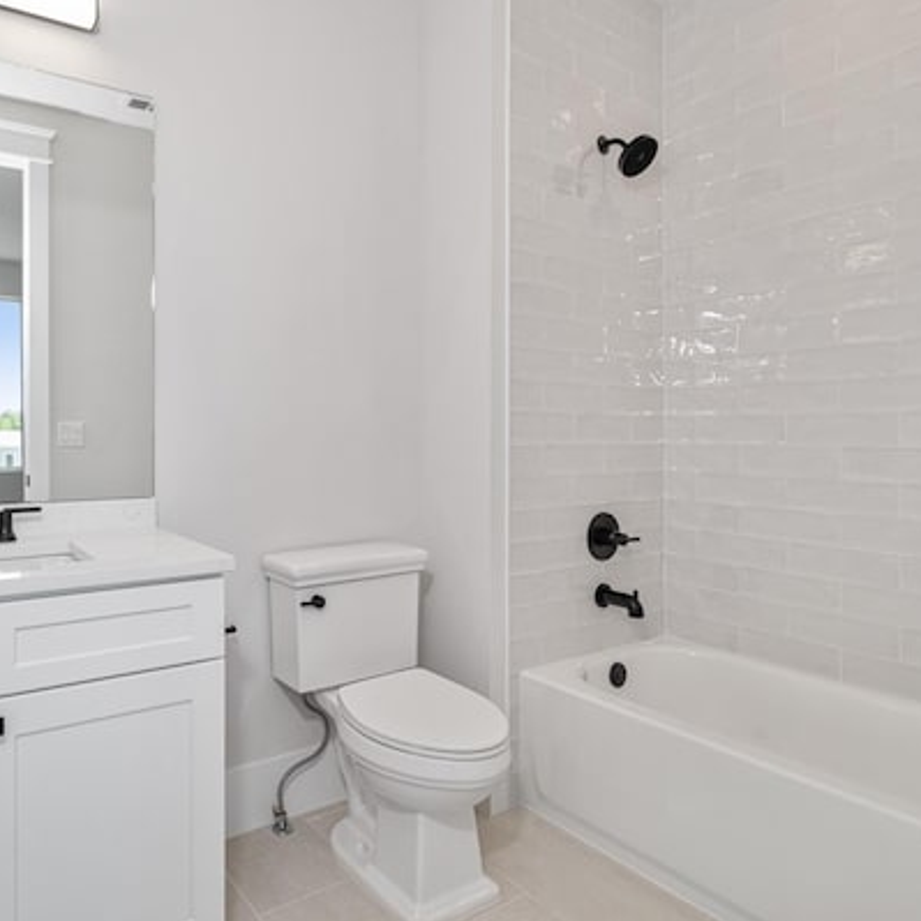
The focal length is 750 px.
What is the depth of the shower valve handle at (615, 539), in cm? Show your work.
Edges: (595, 560), (634, 535)
True size ≈ 14.7 cm
Apparent size = √((634 - 595)² + (560 - 535)²) = 46 px
Depth = focal length × true size / apparent size = 750 × 14.7 / 46 = 239.7 cm
